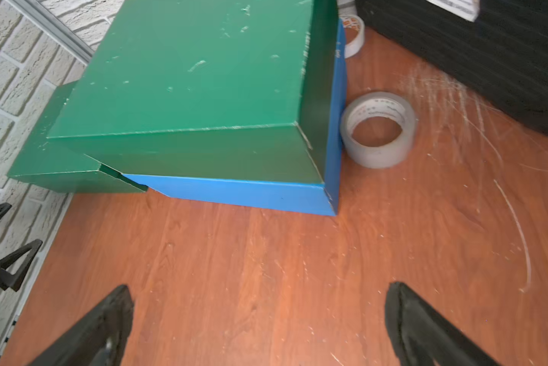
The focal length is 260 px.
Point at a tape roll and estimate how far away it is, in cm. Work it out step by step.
Position in the image: (387, 105)
Endpoints: (378, 92), (378, 168)
Span in pixels = 168 - 92 = 76 px
Actual span ≈ 10.5 cm
Distance = focal length * actual span / span in pixels = 260 * 10.5 / 76 = 35.9 cm
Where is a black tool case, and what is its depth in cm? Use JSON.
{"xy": [546, 53], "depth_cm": 24.3}
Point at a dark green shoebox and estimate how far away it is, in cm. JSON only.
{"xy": [47, 165], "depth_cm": 55.6}
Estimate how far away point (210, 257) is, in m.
0.428
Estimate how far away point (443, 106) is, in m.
0.378
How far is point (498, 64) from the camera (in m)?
0.293
